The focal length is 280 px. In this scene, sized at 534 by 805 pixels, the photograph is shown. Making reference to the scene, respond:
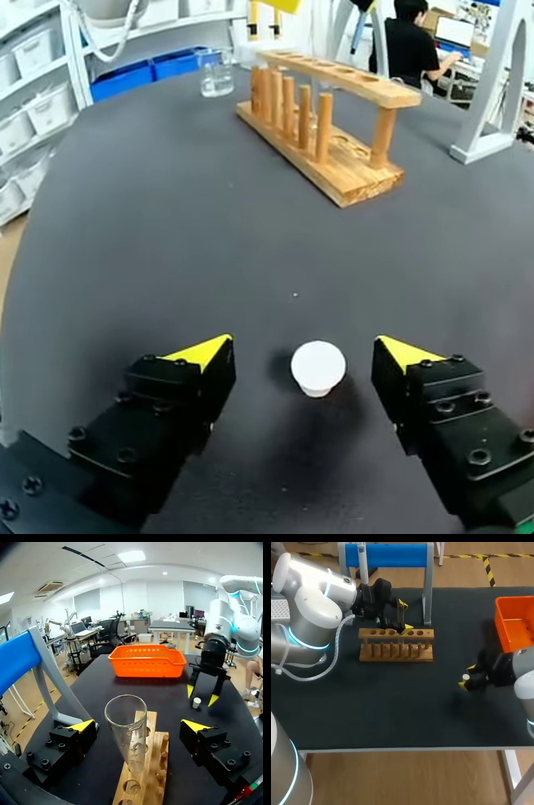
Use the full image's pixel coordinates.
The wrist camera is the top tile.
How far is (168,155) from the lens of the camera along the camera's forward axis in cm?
28.4

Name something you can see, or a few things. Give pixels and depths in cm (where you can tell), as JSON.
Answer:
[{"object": "glass beaker", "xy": [216, 73]}, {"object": "small white stopper", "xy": [315, 369], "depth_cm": 10.5}]

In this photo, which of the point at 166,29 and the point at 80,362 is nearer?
the point at 80,362

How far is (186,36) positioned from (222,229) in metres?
2.370

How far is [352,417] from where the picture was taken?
0.113 meters

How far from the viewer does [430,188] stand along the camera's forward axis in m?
0.213

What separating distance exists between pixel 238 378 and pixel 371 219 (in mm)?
142

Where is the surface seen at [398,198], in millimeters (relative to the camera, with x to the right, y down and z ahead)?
(107, -56, 207)

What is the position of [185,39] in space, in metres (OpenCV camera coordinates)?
(-0.735, -1.772, 1.636)

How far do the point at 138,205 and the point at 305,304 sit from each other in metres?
0.172

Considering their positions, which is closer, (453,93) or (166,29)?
(166,29)

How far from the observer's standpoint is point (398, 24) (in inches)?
41.01

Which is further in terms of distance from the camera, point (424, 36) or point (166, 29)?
point (166, 29)

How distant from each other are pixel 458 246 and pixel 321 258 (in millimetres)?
103

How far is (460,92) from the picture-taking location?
7.241 feet

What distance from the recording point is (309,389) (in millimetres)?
102

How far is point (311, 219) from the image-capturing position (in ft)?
0.646

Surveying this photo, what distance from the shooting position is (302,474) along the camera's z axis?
9.8 centimetres
